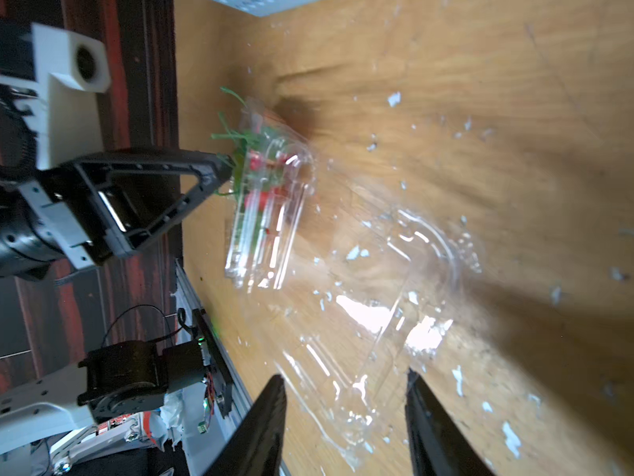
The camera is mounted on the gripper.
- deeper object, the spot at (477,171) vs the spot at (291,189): the spot at (291,189)
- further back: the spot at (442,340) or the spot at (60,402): the spot at (60,402)
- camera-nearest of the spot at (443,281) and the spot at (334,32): the spot at (443,281)
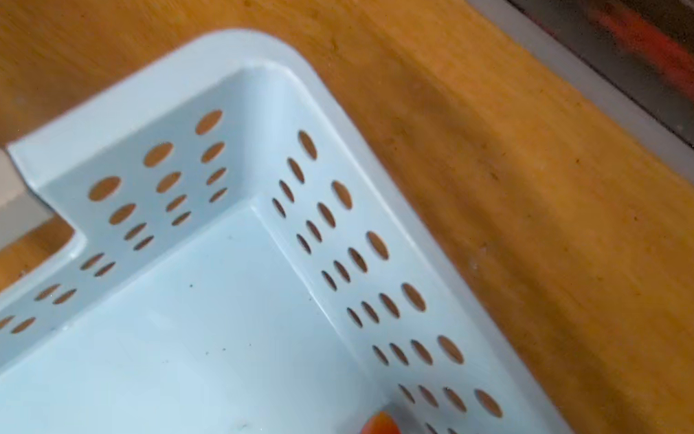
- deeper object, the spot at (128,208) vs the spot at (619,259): the spot at (619,259)
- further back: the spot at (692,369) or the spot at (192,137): the spot at (692,369)
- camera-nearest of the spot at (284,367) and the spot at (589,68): the spot at (284,367)
